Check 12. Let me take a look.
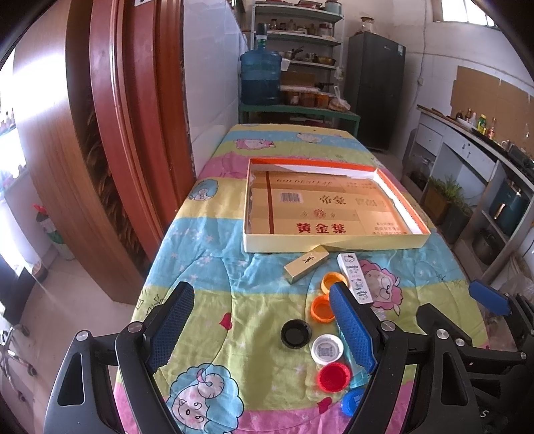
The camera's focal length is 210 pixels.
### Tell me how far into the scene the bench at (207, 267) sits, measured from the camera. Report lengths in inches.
9.7 in

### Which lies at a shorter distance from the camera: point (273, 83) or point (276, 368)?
point (276, 368)

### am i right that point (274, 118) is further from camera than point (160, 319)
yes

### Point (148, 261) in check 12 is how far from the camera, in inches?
20.6 in

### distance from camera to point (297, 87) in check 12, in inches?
43.8 in

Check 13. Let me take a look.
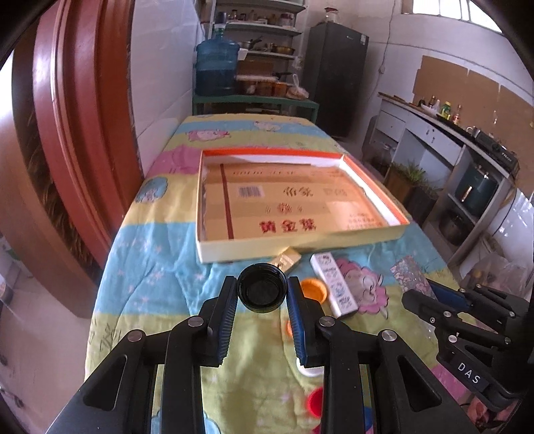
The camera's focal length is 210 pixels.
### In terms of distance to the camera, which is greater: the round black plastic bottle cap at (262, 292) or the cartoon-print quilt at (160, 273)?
the cartoon-print quilt

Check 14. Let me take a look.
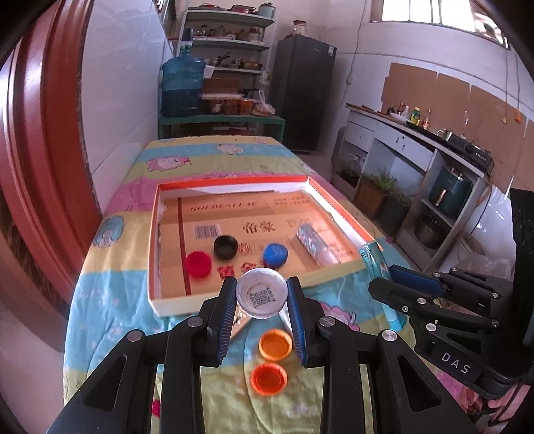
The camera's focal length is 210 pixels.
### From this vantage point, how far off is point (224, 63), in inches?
68.2 in

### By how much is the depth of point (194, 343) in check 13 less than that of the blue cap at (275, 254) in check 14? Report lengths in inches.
7.5 in

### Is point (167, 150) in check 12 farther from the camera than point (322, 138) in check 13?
no

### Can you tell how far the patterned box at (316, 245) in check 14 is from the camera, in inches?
10.6 in

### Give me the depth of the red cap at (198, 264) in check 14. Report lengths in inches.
8.9 in

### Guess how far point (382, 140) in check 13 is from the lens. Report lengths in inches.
55.5 in

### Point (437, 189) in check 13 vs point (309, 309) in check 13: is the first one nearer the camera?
no

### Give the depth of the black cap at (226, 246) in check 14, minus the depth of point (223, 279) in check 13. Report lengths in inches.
2.1 in

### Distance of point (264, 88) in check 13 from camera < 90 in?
yes

